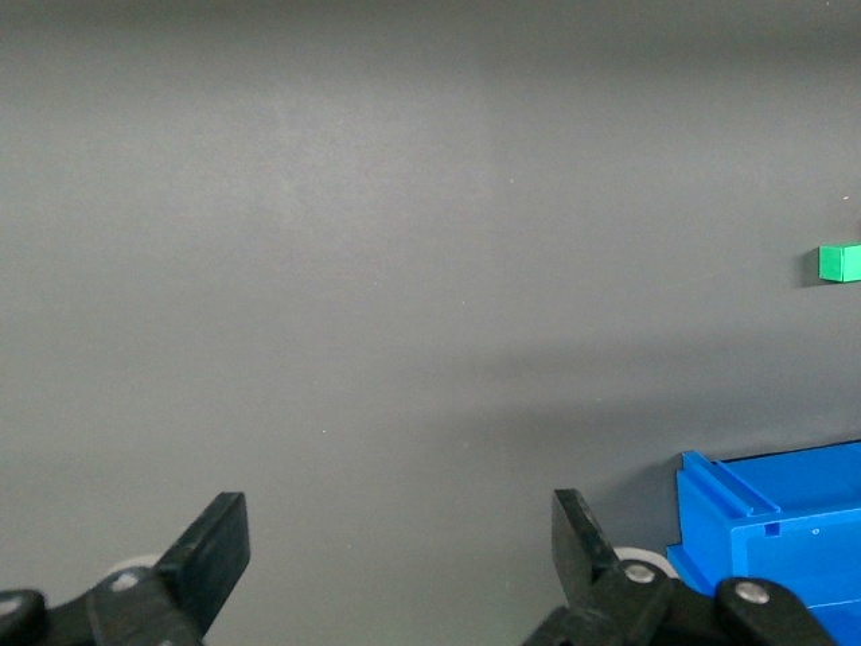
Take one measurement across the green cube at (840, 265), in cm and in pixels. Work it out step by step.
True size: about 3.7 cm
Opposite edges: (840, 245), (840, 281)
Size in the image = 281 - 245 = 36 px
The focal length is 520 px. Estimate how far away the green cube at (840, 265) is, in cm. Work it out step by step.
Distance from the camera = focal length * true size / size in the image = 520 * 3.7 / 36 = 53.4 cm
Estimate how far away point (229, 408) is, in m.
0.580
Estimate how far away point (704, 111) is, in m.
0.526
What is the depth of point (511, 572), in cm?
61.8
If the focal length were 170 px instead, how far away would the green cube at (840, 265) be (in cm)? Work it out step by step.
Distance from the camera = focal length * true size / size in the image = 170 * 3.7 / 36 = 17.5 cm
